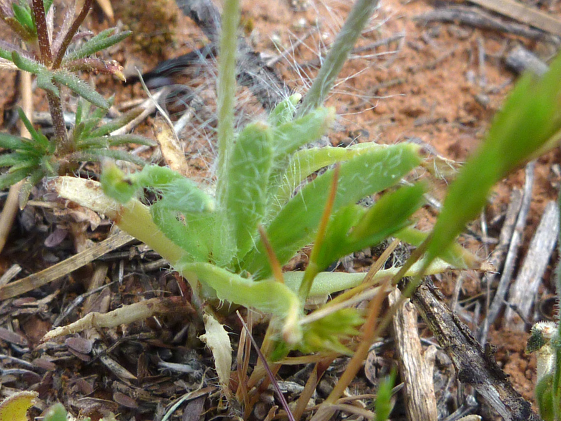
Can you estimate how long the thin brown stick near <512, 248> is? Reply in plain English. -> It's about 2.7 centimetres long.
